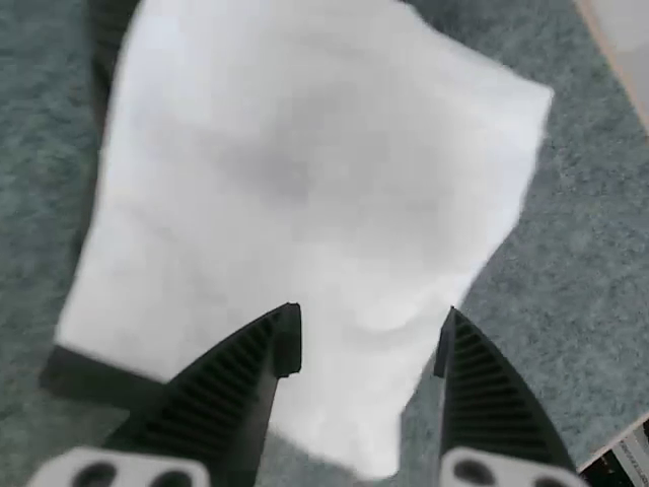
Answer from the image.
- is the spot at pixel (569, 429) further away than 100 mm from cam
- yep
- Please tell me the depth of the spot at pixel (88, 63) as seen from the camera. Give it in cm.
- about 20.6 cm
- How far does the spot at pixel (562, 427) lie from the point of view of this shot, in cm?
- about 25.8 cm
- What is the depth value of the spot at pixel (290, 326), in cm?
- about 12.3 cm
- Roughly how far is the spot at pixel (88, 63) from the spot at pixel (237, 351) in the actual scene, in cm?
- about 16.8 cm
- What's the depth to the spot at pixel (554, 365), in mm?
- about 254 mm
